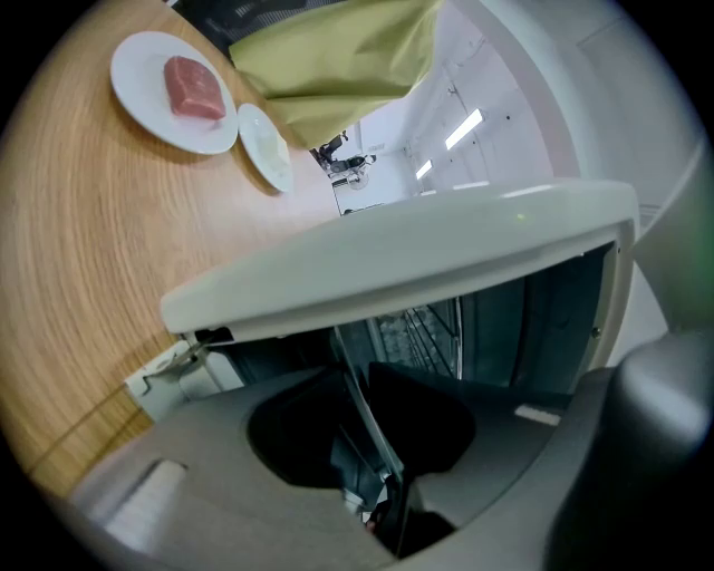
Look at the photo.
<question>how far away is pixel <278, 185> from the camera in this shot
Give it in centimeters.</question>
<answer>Roughly 21.7 cm.</answer>
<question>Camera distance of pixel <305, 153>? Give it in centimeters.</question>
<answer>It's 42.4 cm away.</answer>
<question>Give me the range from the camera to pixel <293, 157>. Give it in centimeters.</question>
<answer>I'd estimate 32.3 cm.</answer>
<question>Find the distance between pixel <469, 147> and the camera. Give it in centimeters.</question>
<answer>Estimated at 233.5 cm.</answer>
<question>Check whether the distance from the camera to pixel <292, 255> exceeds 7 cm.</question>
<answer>no</answer>
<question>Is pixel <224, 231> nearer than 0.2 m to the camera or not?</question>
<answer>yes</answer>
